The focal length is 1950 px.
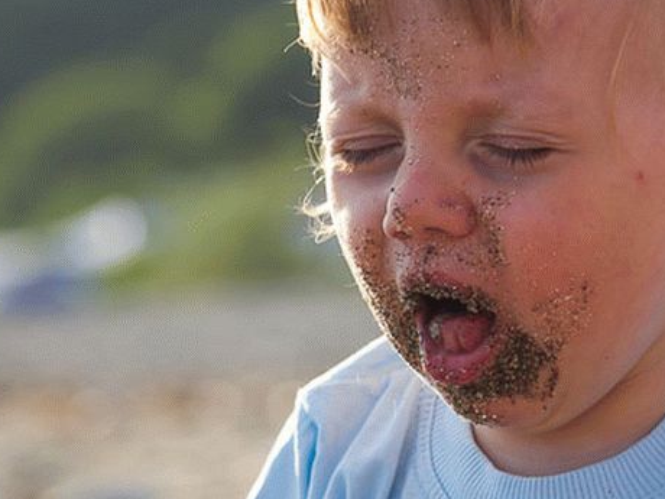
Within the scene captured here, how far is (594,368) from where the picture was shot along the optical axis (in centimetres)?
182

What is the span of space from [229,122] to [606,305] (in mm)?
10995

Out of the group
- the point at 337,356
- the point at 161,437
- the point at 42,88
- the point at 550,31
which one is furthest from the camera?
the point at 42,88

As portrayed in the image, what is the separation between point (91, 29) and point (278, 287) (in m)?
4.94

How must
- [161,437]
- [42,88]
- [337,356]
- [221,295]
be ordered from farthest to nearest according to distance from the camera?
[42,88], [221,295], [337,356], [161,437]

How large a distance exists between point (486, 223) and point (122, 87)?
1166cm

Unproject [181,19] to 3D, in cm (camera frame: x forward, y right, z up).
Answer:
(1422, -109, 166)

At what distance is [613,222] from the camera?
1.74 metres

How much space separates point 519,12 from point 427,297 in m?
0.27

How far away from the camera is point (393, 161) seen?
179cm

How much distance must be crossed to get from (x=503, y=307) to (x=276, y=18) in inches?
465

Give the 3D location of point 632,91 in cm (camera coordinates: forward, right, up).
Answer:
(172, 26, 14)

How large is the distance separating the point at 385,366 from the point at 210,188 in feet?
32.0

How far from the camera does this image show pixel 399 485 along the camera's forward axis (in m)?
2.00

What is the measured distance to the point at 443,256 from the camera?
68.6 inches

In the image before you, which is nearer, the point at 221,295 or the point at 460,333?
the point at 460,333

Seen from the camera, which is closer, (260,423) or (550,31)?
(550,31)

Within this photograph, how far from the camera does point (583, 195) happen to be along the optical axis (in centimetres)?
173

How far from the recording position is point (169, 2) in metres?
14.4

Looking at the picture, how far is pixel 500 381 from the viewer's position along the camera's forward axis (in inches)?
70.3

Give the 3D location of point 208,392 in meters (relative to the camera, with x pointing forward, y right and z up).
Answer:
(6.22, -0.39, -0.46)

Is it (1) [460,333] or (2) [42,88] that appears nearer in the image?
(1) [460,333]

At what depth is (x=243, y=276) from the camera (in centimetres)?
1052
